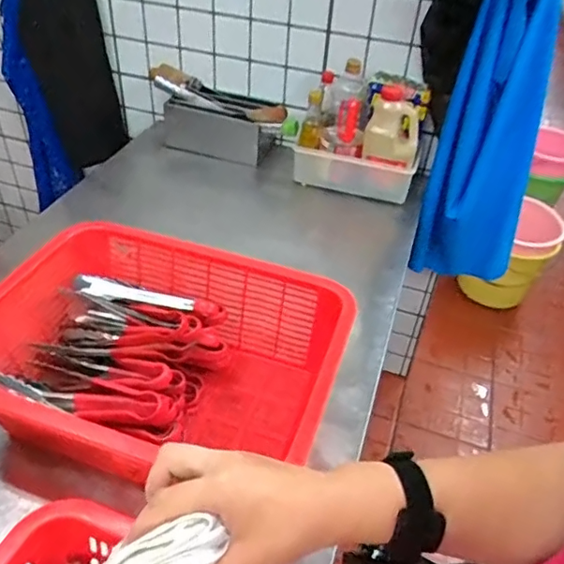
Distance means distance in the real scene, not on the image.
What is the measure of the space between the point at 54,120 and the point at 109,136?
0.513ft

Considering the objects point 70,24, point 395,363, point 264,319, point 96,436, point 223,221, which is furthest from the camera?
point 395,363

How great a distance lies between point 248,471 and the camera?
1.236 feet

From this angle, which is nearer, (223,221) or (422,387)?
(223,221)

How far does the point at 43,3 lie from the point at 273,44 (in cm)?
61.9

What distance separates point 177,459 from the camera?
1.268 ft

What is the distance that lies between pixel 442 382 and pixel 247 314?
3.831 feet

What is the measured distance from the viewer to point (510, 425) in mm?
1737

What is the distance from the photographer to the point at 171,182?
4.174ft

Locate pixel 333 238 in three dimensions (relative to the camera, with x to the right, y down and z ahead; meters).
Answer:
(0.119, -0.100, 1.229)

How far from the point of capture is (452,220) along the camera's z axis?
1278 millimetres

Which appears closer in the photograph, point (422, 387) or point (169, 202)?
point (169, 202)

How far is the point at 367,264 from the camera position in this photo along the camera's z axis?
1.183 m

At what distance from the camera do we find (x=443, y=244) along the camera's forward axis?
1333 mm

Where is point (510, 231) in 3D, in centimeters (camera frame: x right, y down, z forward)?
(57.2, -12.6, 134.1)

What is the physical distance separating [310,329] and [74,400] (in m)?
0.350

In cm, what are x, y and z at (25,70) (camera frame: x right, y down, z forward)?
(-70.0, -57.7, 146.1)

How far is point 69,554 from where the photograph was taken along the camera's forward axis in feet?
1.797

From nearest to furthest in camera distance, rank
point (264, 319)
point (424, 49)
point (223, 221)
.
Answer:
point (264, 319)
point (424, 49)
point (223, 221)

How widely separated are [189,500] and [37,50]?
144.8 cm

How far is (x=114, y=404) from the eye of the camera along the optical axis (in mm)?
690

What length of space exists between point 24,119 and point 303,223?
3.099 feet
